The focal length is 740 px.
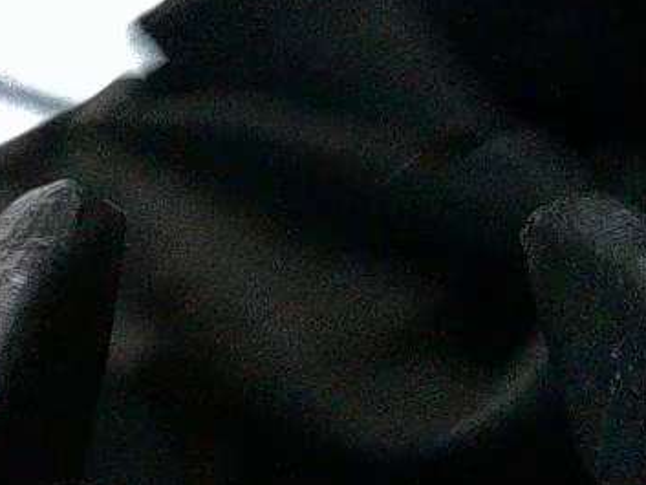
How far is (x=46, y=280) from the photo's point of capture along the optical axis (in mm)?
68

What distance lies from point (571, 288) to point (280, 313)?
4.5 cm

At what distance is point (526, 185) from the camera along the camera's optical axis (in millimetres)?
115

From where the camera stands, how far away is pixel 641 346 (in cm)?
7.6

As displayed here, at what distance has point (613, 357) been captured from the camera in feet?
0.26

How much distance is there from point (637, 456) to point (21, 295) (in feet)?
0.20

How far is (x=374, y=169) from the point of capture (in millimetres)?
122

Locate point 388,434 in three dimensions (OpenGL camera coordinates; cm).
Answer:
(0.9, -2.7, -10.6)

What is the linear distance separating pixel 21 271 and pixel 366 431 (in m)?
0.06

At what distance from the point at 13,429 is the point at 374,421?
0.189 feet

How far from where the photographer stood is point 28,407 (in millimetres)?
64

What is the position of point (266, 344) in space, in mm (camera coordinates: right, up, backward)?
(-9, -15, -112)

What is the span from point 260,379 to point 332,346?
0.040 ft

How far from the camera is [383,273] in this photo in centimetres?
12.1

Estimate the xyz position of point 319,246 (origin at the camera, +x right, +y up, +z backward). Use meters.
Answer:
(-0.001, 0.000, -0.123)

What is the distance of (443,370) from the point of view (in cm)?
11.2

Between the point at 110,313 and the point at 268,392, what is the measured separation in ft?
0.10

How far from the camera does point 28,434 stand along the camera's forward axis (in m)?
0.06
